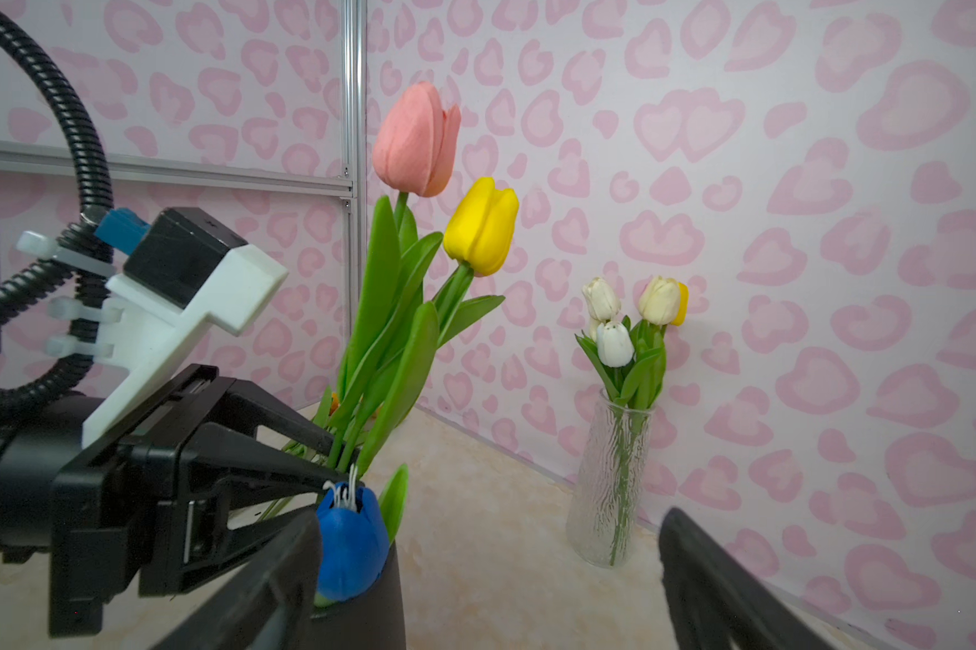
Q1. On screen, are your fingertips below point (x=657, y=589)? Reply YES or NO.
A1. NO

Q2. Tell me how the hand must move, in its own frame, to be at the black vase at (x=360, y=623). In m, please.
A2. Left by 0.062 m, down by 0.121 m and forward by 0.040 m

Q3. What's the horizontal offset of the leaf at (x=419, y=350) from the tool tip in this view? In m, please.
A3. Left by 0.028 m

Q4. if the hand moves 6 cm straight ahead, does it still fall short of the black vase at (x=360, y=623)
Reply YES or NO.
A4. NO

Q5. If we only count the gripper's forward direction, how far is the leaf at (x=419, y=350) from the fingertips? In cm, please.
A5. Approximately 7.7 cm

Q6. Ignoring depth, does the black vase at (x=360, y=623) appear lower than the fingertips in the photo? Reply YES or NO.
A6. YES

